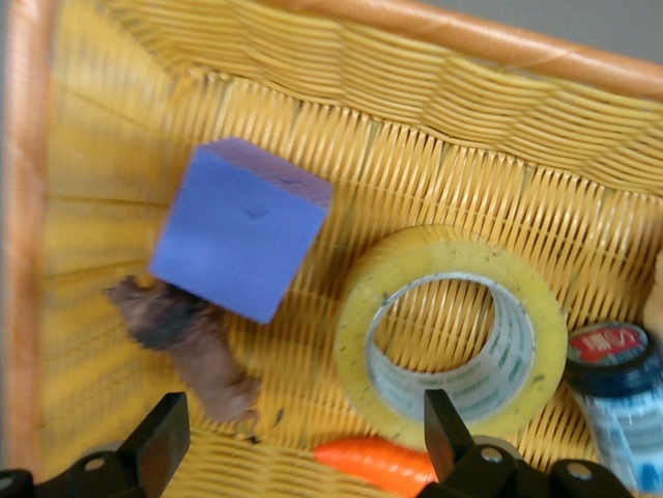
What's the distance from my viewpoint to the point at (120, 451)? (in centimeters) Maybe 11.4cm.
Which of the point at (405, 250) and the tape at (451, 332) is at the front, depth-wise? The point at (405, 250).
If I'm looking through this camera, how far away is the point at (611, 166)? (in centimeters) It's 19.7cm away.
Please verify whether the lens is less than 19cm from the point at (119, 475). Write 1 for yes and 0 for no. 1
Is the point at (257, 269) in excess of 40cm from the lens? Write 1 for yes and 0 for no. 0
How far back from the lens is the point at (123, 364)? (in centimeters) The depth is 23.8cm.
